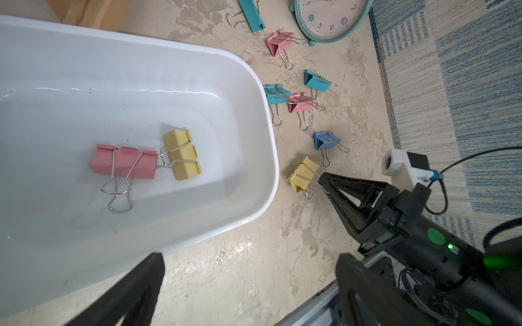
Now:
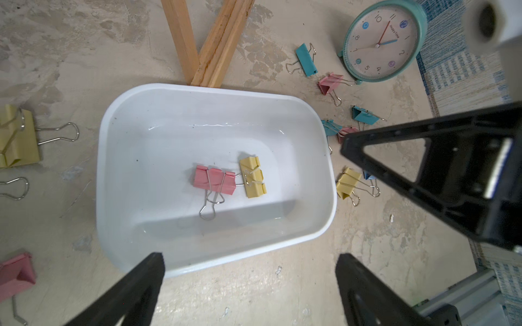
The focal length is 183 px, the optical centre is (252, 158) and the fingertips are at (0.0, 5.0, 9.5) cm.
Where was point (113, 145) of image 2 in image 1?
out of view
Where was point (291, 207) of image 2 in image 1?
[234, 186]
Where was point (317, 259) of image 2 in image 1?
[264, 237]
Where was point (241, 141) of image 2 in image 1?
[165, 110]
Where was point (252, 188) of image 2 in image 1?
[181, 168]
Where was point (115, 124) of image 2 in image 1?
out of view
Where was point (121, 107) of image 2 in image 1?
out of view
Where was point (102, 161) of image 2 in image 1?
out of view
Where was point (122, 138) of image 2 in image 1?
out of view
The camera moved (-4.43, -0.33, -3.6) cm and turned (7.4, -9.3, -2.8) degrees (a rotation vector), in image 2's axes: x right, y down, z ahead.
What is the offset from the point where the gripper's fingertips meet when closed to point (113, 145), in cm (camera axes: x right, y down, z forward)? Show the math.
Match in image 1: out of view, so can't triangulate
Estimated depth ≈ 16.1 cm
Right of the camera = (x - centre x) · depth / focal length = (113 - 252) · 16.1 / 183 = -12.2 cm
Down from the camera = (y - centre y) · depth / focal length = (145 - 158) · 16.1 / 183 = -1.1 cm
Offset = (right, down, depth) - fingertips = (-12.2, -1.1, 16.1) - (0.0, 5.0, 9.5) = (-12.2, -6.1, 6.6) cm
Would closing now pinch that exact spot? no
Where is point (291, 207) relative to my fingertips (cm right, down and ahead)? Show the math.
Match in image 1: (234, 186)
Lens distortion: small
With the camera's turn undone = (234, 186) rotated by (-7.4, 9.3, 2.8) degrees = (262, 211)
Disparity in x = 262 - 291 = -29 px
Pixels from centre = 262 - 252 = 10 px
Depth = (focal length · move right - pixels from centre · move ahead) / disparity = (183 · (-4.43) - 10 · (-3.6)) / (-29) = (-810.69 - (-36)) / (-29) = -774.69 / (-29) = 26.7 cm
Right of the camera ≈ 5.7 cm
Down from the camera ≈ 6.8 cm
Offset = (right, down, depth) - fingertips = (5.7, 6.8, 26.7) - (0.0, 5.0, 9.5) = (5.7, 1.8, 17.2) cm
Would closing now pinch that exact spot? no
